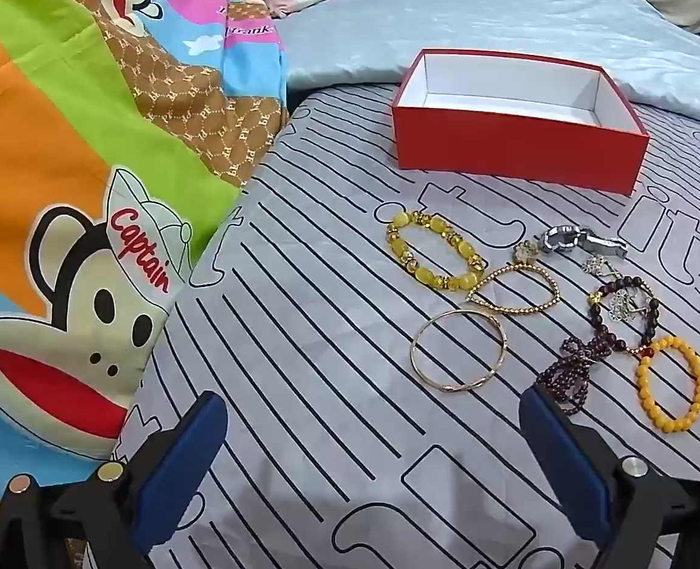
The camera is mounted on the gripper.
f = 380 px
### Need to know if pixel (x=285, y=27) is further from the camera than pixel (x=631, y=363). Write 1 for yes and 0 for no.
1

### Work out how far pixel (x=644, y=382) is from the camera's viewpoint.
The distance from the camera to pixel (x=644, y=382) is 6.8 inches.

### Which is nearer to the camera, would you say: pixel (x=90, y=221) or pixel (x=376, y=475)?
Comparing how far pixel (x=90, y=221) and pixel (x=376, y=475) are from the camera, the nearer is pixel (x=376, y=475).

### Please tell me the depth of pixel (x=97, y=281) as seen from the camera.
The depth of pixel (x=97, y=281) is 9.1 inches.

